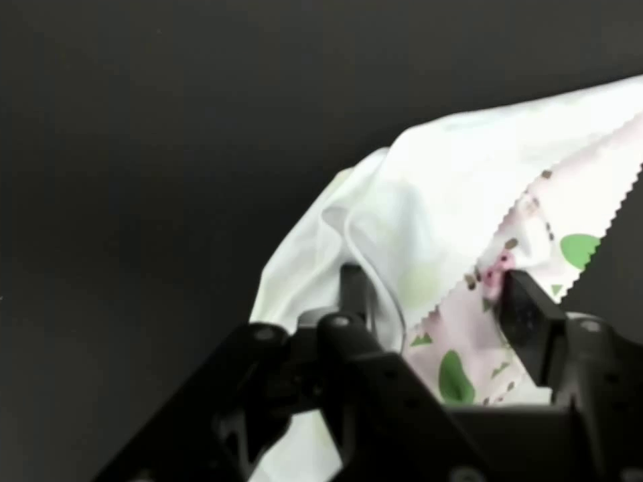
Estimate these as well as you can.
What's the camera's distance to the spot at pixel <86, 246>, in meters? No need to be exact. Approximately 0.18 meters
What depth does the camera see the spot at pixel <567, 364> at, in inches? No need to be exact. Approximately 4 inches
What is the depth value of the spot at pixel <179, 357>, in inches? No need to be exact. Approximately 7 inches
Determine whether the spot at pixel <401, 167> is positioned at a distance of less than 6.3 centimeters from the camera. No
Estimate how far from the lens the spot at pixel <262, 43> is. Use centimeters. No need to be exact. Approximately 16 centimeters
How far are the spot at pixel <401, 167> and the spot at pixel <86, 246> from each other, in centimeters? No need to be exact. Approximately 11 centimeters
